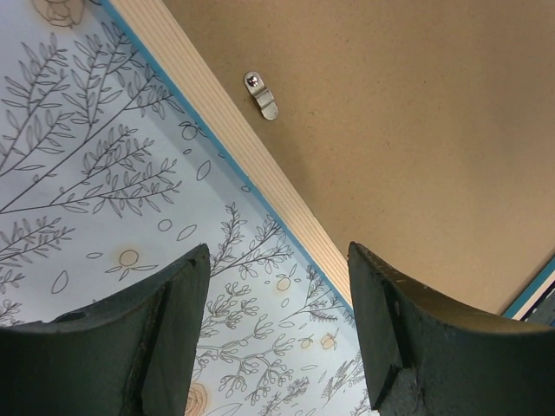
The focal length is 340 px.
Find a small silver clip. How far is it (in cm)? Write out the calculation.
Location: (257, 88)
Endpoints: (248, 72), (275, 117)
Size in the image = √((275 − 248)² + (117 − 72)²) = 52 px
Actual size ≈ 2.3 cm
Distance = focal length × actual size / size in the image = 340 × 2.3 / 52 = 15.0 cm
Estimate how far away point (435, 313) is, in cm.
7.3
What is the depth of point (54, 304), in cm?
15.0
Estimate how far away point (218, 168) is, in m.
0.165
